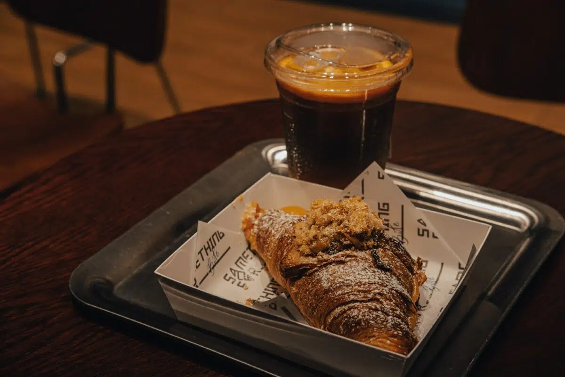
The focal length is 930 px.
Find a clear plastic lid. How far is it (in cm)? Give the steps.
Location: (339, 57)
Edge pixels: (265, 56), (411, 57)
Size in pixels = sqrt((411 - 265)^2 + (57 - 56)^2) = 146 px
Actual size ≈ 9.7 cm
Depth = focal length * actual size / size in pixels = 930 * 9.7 / 146 = 61.8 cm
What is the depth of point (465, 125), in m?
0.734
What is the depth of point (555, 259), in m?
0.577
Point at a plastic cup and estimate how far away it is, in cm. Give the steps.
Location: (336, 97)
Edge pixels: (328, 185), (344, 23)
Size in pixels = sqrt((344 - 328)^2 + (185 - 23)^2) = 163 px
Actual size ≈ 10.8 cm
Depth = focal length * actual size / size in pixels = 930 * 10.8 / 163 = 61.6 cm
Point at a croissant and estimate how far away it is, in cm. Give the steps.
Location: (341, 270)
Edge pixels: (249, 204), (414, 323)
Size in pixels = sqrt((414 - 249)^2 + (323 - 204)^2) = 203 px
Actual size ≈ 11.7 cm
Depth = focal length * actual size / size in pixels = 930 * 11.7 / 203 = 53.6 cm
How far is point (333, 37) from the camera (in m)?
0.653
